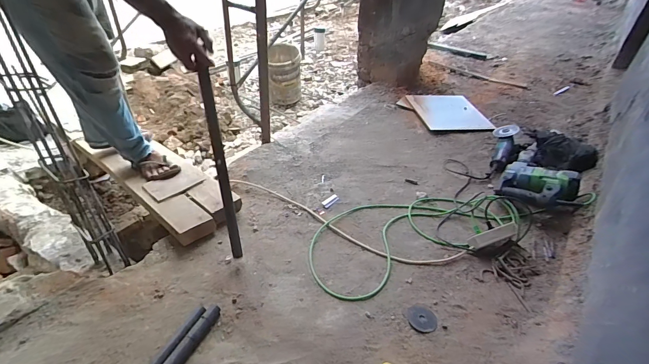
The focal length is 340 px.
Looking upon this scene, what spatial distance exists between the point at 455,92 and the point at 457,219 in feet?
3.560

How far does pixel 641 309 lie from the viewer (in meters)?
0.494

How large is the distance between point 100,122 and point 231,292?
2.467 ft

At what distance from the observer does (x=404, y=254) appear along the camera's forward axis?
1096 millimetres

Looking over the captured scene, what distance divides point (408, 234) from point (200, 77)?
31.32 inches

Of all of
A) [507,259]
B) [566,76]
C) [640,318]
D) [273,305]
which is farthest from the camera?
[566,76]

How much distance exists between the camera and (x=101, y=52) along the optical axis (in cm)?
104.1

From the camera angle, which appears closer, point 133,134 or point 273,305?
point 273,305

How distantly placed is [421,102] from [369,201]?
34.29 inches

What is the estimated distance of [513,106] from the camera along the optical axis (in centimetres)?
193.7

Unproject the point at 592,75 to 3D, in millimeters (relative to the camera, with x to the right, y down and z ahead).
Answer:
(1746, -696, 2251)

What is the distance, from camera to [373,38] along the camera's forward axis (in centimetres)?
192.4

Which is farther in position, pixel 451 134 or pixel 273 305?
pixel 451 134

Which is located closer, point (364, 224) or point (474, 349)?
point (474, 349)

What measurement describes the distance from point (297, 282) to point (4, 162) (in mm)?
1553

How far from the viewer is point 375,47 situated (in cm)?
194.1

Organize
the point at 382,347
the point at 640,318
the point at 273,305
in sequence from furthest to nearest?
the point at 273,305
the point at 382,347
the point at 640,318

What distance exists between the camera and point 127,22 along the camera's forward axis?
6.248 feet

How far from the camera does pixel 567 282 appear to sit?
94.9 centimetres

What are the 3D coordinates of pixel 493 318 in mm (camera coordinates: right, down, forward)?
(454, 369, 929)

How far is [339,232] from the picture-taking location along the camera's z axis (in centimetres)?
114.3

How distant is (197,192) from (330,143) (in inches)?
24.73

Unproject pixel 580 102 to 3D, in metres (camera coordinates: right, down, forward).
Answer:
(1.501, -0.464, 2.020)
